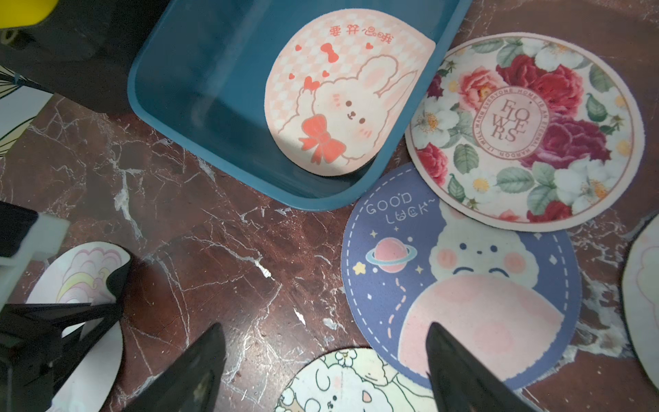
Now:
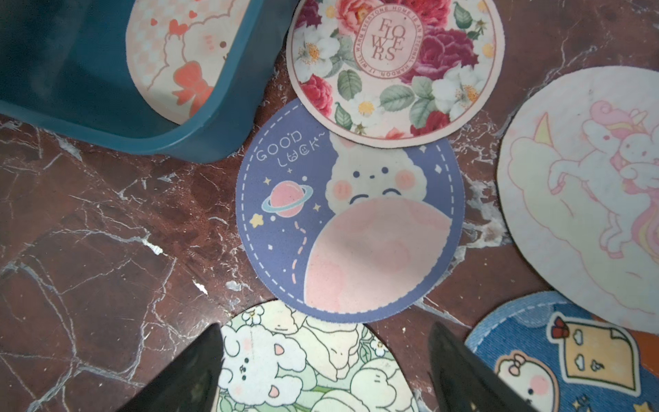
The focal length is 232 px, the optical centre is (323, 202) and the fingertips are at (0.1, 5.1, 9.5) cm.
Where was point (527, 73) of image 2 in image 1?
out of view
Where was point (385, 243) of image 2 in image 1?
[487, 321]
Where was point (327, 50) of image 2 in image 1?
[446, 122]
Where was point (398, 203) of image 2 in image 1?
[505, 285]
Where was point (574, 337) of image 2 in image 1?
out of view
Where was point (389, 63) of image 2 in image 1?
[509, 144]
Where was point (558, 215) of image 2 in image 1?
out of view
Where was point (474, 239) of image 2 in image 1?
[587, 342]
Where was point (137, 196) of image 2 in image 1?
[255, 222]
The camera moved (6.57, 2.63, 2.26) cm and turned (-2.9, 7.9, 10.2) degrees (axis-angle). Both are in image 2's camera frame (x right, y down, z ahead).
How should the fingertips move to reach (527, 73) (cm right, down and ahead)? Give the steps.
In image 1: out of view, so can't triangulate
Estimated depth ≈ 18.7 cm
Right of the camera ≈ 16.5 cm
Down from the camera ≈ -9.7 cm
From the fingertips = (right, down, depth) - fingertips = (16.5, -9.7, 18.7) - (0.1, 5.1, 9.5) = (16.4, -14.8, 9.2) cm
If I closed now, would that point be between the fingertips? no
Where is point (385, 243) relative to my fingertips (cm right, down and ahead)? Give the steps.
In image 1: (487, 321)
Lens distortion: small
Corrected for the turn = (487, 321) rotated by (2.9, -7.9, -10.2) degrees = (456, 273)
Parallax in x = 456 - 385 = 71 px
Pixels from centre = 456 - 323 = 133 px
Depth = (focal length × move right - pixels from centre × move ahead) / parallax = (232 × 6.57 - 133 × 2.26) / 71 = (1524.24 - 300.58) / 71 = 1223.66 / 71 = 17.2 cm
Right of the camera ≈ 4.7 cm
Down from the camera ≈ 2.8 cm
From the fingertips = (right, down, depth) - fingertips = (4.7, 2.8, 17.2) - (0.1, 5.1, 9.5) = (4.6, -2.3, 7.7) cm
If I closed now, would that point be between the fingertips? no
